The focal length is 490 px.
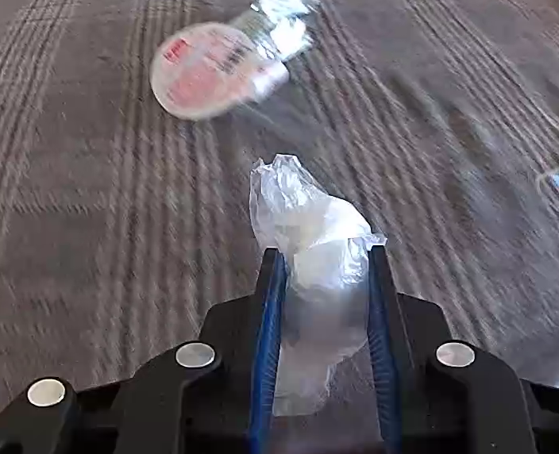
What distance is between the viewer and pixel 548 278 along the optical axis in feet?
0.736

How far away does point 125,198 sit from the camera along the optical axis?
256 millimetres

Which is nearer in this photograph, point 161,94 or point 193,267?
point 193,267

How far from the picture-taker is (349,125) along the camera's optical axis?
0.972 ft

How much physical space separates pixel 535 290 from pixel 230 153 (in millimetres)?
182

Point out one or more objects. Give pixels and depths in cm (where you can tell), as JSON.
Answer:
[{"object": "clear plastic wad", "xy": [310, 248]}, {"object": "plaid blanket", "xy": [9, 145], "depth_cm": 27.8}]

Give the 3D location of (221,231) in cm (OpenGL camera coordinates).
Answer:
(-2.9, -0.3, -24.4)

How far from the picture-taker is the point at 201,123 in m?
0.294

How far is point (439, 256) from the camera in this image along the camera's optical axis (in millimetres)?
235

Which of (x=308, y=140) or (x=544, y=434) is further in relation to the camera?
(x=308, y=140)

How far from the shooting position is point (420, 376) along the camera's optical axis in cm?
7.9

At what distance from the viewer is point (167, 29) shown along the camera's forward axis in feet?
1.200

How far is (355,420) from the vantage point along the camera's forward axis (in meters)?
0.189

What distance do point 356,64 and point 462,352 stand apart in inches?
11.61

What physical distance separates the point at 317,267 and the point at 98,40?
323 mm

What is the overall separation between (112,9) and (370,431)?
1.277 feet

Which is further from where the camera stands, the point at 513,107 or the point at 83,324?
the point at 513,107

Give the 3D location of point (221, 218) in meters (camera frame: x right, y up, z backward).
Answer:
(-0.029, 0.004, -0.249)
